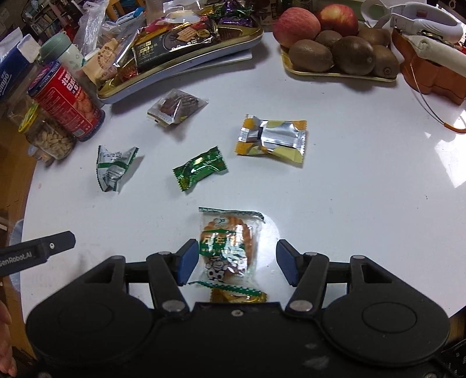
Which is the far one, the fruit plate at (287, 63) or the green candy at (209, 162)?
(1) the green candy
(2) the fruit plate

2

How long is it, the green candy at (209, 162)?
(1) 2.9cm
(2) 11.6cm
(3) 5.8cm

3

